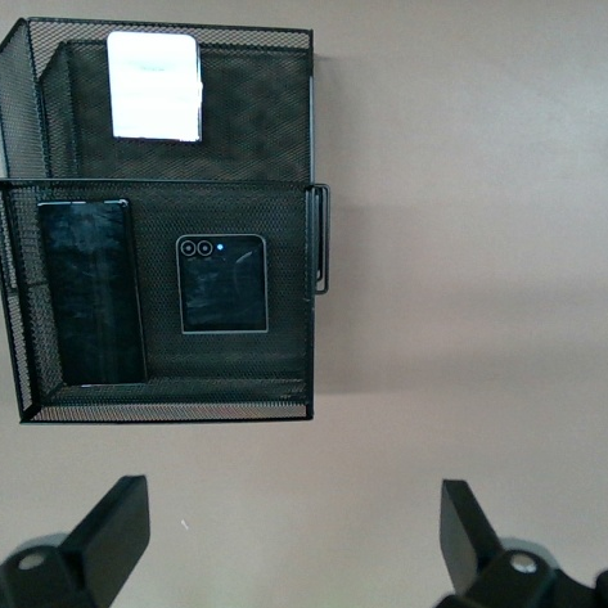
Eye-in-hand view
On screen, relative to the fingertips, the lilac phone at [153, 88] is higher.
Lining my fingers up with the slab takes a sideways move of 18.2 centimeters to the left.
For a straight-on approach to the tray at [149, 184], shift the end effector 13.0 centimeters to the left and 13.2 centimeters up.
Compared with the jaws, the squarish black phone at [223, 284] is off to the left.
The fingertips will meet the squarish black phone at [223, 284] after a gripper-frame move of 7.6 centimeters to the left, 5.2 centimeters up and 25.1 centimeters forward.
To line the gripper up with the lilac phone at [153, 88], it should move 13.9 centimeters to the left and 21.9 centimeters up.
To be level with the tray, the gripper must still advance 24.4 centimeters.
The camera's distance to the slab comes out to 40.3 centimeters.
